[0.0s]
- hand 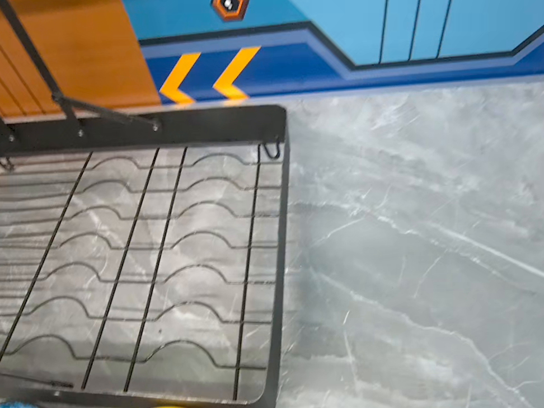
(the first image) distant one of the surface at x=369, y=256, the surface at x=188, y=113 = the surface at x=188, y=113
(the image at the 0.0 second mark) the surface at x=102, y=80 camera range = 56.5cm
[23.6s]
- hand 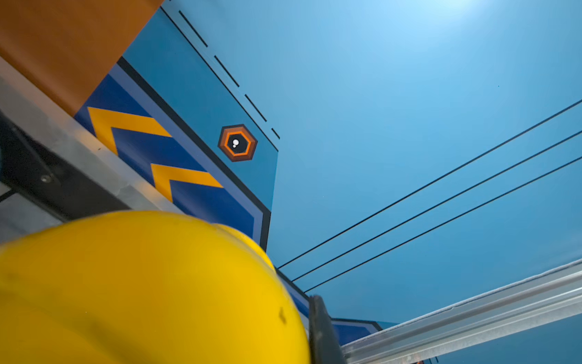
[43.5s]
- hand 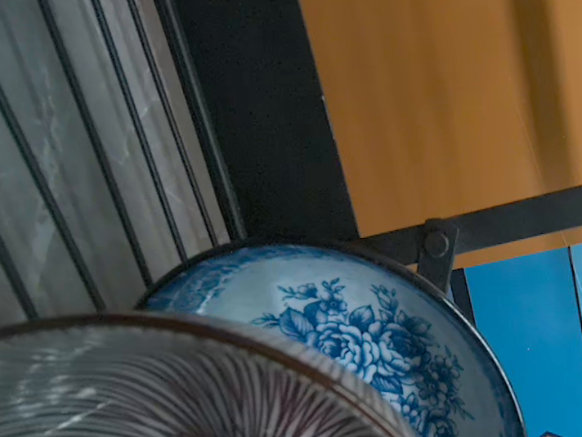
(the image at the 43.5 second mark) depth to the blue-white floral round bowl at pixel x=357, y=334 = 18.5cm
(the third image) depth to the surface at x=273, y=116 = 21.3cm
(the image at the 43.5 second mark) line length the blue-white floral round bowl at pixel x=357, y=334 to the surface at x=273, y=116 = 7.9cm
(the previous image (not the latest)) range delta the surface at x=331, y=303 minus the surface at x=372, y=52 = 20.3cm
